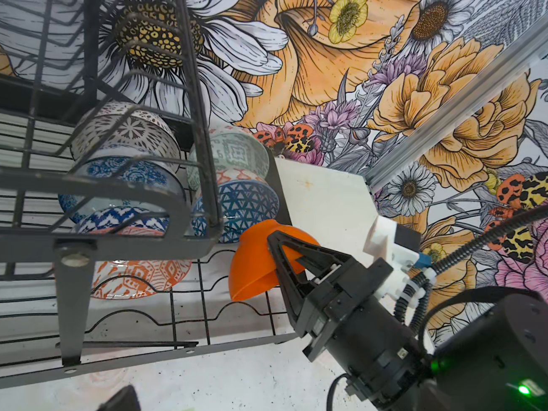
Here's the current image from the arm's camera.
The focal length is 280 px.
<question>So is the bowl at (249,200) left of the fingers, or right of them?</question>
<answer>Left, judging by the image.</answer>
<question>What's the remaining forward stroke to the bowl at (249,200)?</question>
<answer>About 257 millimeters, forward only.</answer>
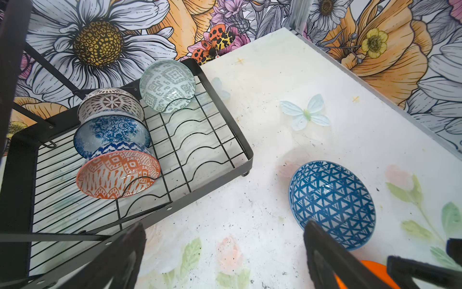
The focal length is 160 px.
<question>So is the dish rack at (58,226) left of the fingers, or right of them?</question>
<answer>Left, judging by the image.</answer>
<question>What's the remaining forward stroke to the dish rack at (58,226)?</question>
<answer>About 142 millimeters, forward only.</answer>
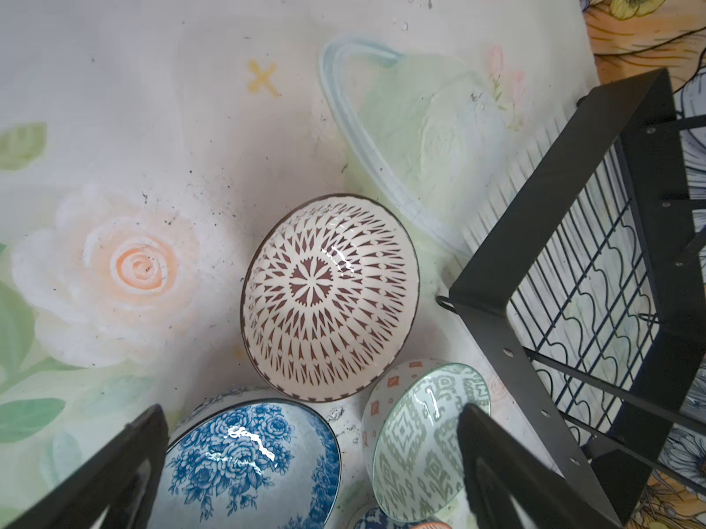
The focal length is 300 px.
<question>So is the dish rack at (582,272) left of the fingers, or right of them?</question>
<answer>Right, judging by the image.</answer>
<question>What's the remaining forward stroke to the dish rack at (582,272)?</question>
<answer>About 234 millimeters, forward only.</answer>
